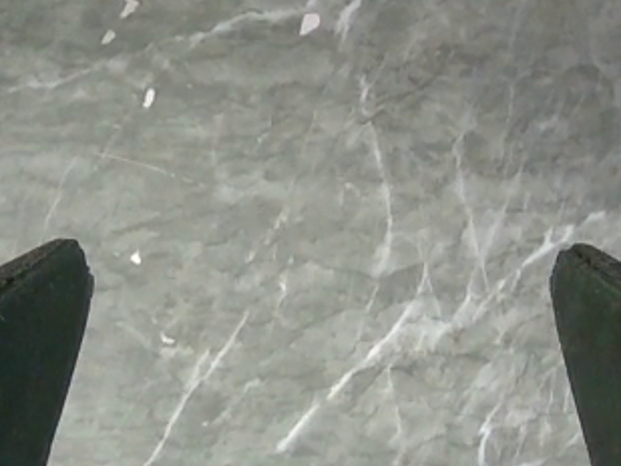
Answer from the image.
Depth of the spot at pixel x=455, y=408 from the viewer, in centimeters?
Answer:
33.3 cm from the camera.
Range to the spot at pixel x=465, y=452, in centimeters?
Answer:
33.3 cm or so.
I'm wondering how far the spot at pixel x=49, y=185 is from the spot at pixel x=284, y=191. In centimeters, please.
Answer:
That's roughly 9.8 cm.
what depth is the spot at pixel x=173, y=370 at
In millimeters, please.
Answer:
I'd estimate 334 mm.
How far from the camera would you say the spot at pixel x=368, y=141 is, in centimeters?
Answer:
I'd estimate 33.4 cm.
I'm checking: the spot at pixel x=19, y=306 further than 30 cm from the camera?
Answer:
nope
